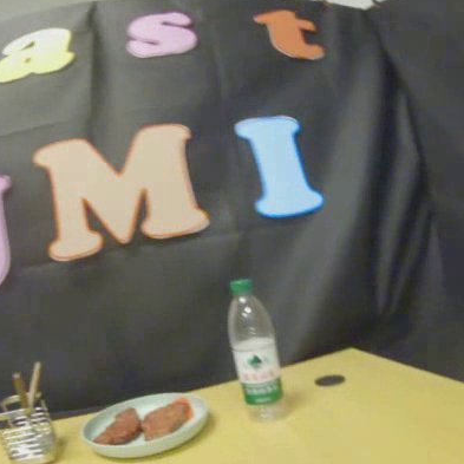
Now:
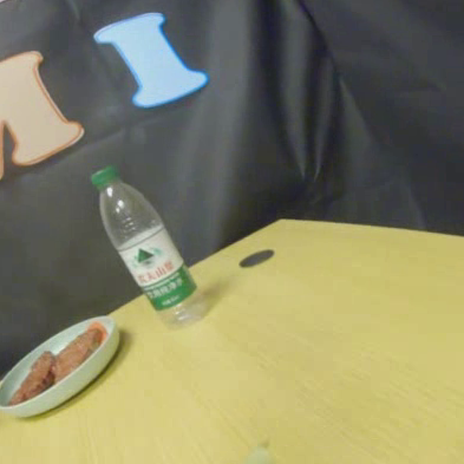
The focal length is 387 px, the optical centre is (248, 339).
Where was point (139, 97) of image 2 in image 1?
[262, 204]
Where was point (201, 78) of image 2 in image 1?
[317, 199]
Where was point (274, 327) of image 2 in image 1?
[341, 439]
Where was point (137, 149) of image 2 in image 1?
[250, 254]
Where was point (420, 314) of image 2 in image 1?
[452, 449]
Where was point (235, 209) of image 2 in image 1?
[316, 331]
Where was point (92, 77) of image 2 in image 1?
[227, 169]
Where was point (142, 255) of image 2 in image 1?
[254, 360]
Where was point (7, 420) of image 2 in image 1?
[87, 454]
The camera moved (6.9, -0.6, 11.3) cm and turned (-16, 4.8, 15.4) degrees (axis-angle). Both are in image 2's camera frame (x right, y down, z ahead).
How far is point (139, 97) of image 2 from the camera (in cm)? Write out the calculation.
Match in image 1: (262, 204)
Lens distortion: too large to triangulate
Depth ≈ 64.2 cm
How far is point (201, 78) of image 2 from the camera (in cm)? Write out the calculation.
Match in image 1: (317, 199)
Lens distortion: too large to triangulate
Depth ≈ 66.1 cm
